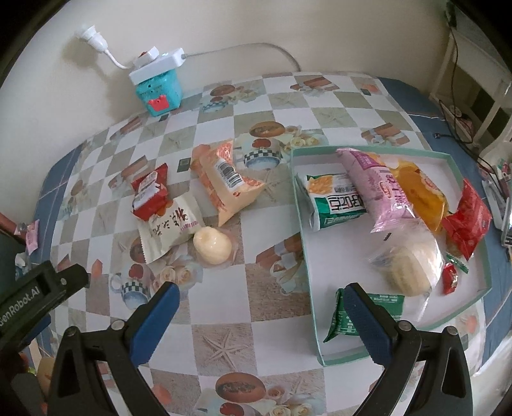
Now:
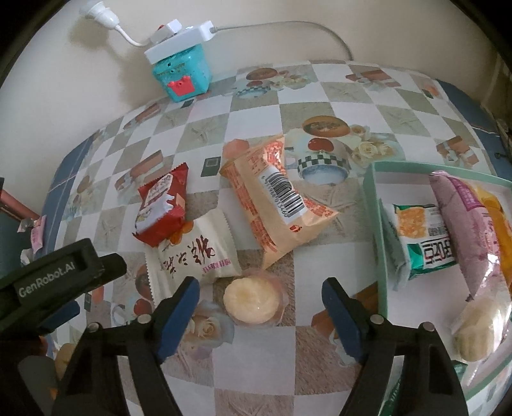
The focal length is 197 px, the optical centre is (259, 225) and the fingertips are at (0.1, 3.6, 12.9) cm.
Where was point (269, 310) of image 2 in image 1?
[224, 249]
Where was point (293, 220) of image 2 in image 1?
[235, 188]
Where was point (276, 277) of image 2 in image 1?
[229, 231]
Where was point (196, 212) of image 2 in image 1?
[175, 195]
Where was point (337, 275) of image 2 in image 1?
[271, 227]
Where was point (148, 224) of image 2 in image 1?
[143, 202]
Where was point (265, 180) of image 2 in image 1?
[218, 167]
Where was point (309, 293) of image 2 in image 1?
[252, 240]
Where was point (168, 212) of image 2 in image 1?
[157, 192]
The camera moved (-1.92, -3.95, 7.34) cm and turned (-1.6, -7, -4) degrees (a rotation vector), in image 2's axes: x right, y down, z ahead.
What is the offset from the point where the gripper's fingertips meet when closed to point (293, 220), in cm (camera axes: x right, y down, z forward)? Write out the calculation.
Same point in image 1: (235, 188)
Lens distortion: small
Without the rotation = (235, 188) rotated by (1.6, 7, 4) degrees = (262, 182)
Disparity in y = 182 − 220 = -38 px
Pixels from centre = 182 − 225 = -43 px
Depth = (focal length × move down − pixels from centre × move ahead) ÷ disparity = (197 × (-3.95) − (-43) × 7.34) ÷ (-38) = (-778.15 − (-315.62)) ÷ (-38) = -462.53 ÷ (-38) = 12.2 cm
Right of the camera = (x − centre x) × depth ÷ focal length = (293 − 259) × 12.2 ÷ 197 = 2.1 cm
Down from the camera = (y − centre y) × depth ÷ focal length = (220 − 225) × 12.2 ÷ 197 = -0.3 cm
From the fingertips = (right, down, depth) − fingertips = (2.1, -0.3, 12.2) − (0.1, 3.6, 12.9) = (2.0, -3.9, -0.7) cm
Between the fingers? no
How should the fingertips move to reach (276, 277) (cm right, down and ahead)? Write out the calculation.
Same point in image 1: (229, 231)
Lens distortion: small
Without the rotation = (229, 231) rotated by (1.6, 7, 4) degrees = (253, 224)
Disparity in y = 224 − 277 = -53 px
Pixels from centre = 224 − 225 = -1 px
Depth = (focal length × move down − pixels from centre × move ahead) ÷ disparity = (197 × (-3.95) − (-1) × 7.34) ÷ (-53) = (-778.15 − (-7.34)) ÷ (-53) = -770.81 ÷ (-53) = 14.5 cm
Right of the camera = (x − centre x) × depth ÷ focal length = (276 − 259) × 14.5 ÷ 197 = 1.3 cm
Down from the camera = (y − centre y) × depth ÷ focal length = (277 − 225) × 14.5 ÷ 197 = 3.8 cm
From the fingertips = (right, down, depth) − fingertips = (1.3, 3.8, 14.5) − (0.1, 3.6, 12.9) = (1.2, 0.2, 1.6) cm
Between the fingers? maybe
